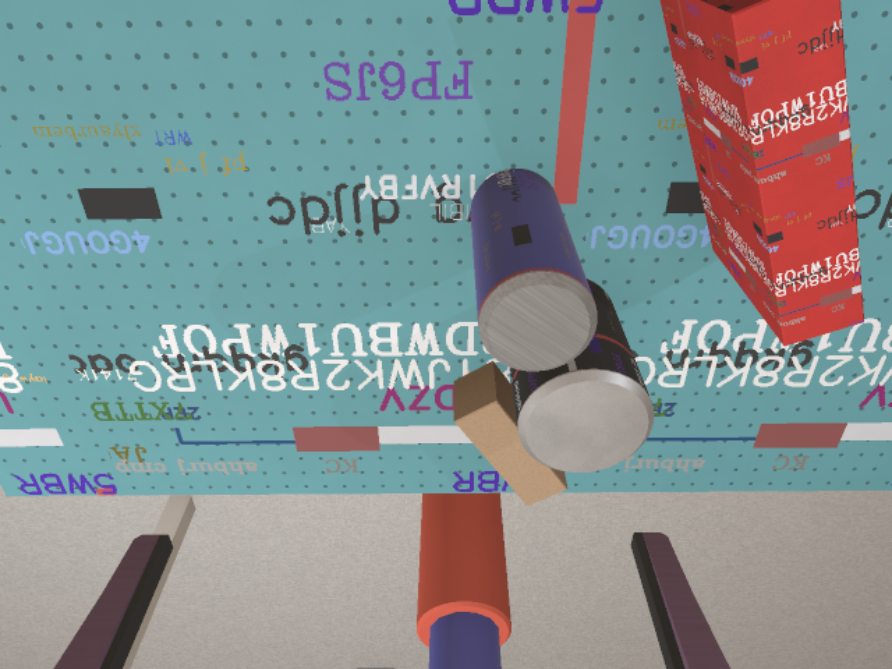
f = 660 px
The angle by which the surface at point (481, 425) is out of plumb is 90°.
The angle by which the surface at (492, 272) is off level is 90°.
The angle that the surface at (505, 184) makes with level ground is 90°.
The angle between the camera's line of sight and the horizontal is 56°.
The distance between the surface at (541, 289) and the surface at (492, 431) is 18.5 cm.
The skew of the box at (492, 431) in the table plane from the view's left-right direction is 56°.
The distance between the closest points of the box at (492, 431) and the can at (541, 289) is 8.9 cm.
